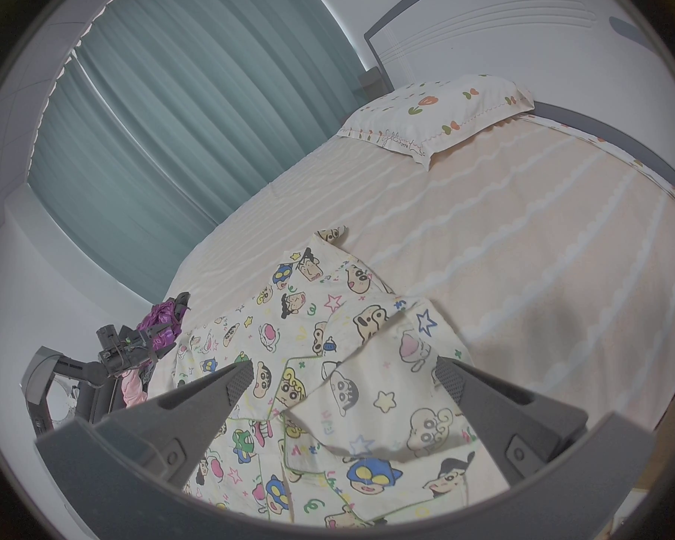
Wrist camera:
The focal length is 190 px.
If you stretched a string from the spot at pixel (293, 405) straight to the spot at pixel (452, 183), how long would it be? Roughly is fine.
16 in
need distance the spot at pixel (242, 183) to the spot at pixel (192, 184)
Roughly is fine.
17 in
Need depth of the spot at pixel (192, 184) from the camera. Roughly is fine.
48 in
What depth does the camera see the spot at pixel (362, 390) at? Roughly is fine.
7 in
